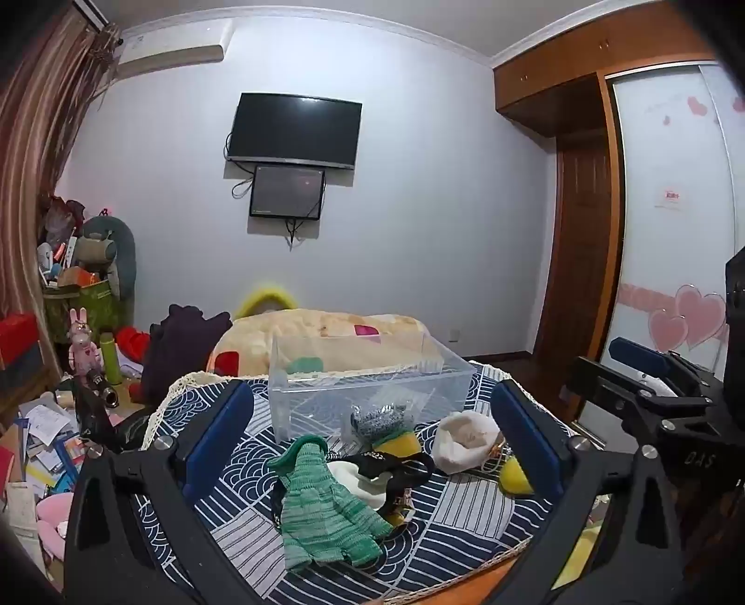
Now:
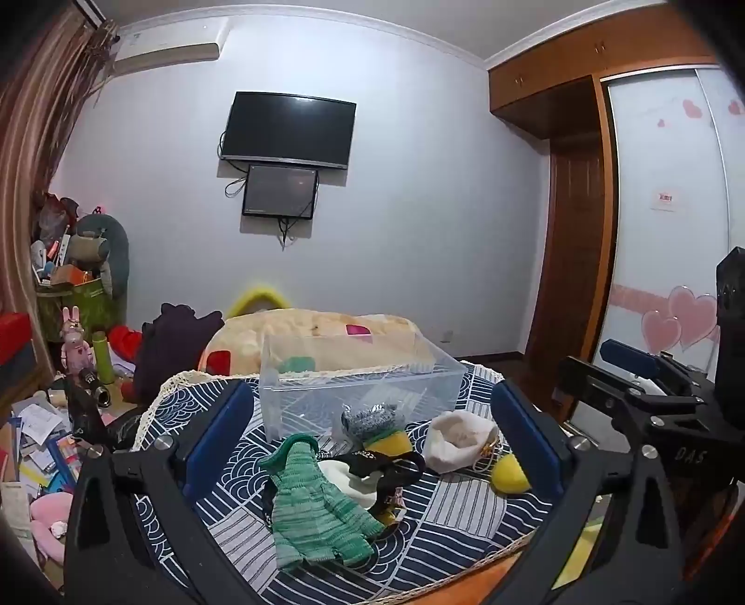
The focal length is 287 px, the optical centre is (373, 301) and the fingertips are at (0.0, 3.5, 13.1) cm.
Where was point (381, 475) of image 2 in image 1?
[390, 476]
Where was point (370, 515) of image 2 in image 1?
[379, 516]
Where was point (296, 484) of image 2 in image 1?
[306, 485]
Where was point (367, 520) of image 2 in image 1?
[376, 521]
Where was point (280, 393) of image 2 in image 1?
[289, 394]
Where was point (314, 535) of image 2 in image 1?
[323, 536]
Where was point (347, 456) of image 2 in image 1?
[356, 457]
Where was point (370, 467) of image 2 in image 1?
[379, 468]
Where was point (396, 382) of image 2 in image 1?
[405, 383]
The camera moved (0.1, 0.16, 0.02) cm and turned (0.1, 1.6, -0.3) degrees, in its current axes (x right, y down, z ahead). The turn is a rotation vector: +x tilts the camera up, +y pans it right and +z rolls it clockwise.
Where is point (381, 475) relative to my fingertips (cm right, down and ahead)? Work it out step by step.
Match in image 1: (390, 476)
Lens distortion: too large to triangulate
Depth ≈ 18.8 cm
Right of the camera ≈ 0.6 cm
Down from the camera ≈ 13.2 cm
From the fingertips = (right, down, depth) - fingertips = (0.6, 13.2, 18.8) - (0.0, 3.5, 13.1) = (0.6, 9.7, 5.7) cm
Between the fingers? no
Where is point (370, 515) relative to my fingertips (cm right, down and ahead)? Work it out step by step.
Match in image 1: (379, 516)
Lens distortion: too large to triangulate
Depth ≈ 15.9 cm
Right of the camera ≈ -0.2 cm
Down from the camera ≈ 15.0 cm
From the fingertips = (right, down, depth) - fingertips = (-0.2, 15.0, 15.9) - (0.0, 3.5, 13.1) = (-0.2, 11.5, 2.8) cm
Between the fingers? no
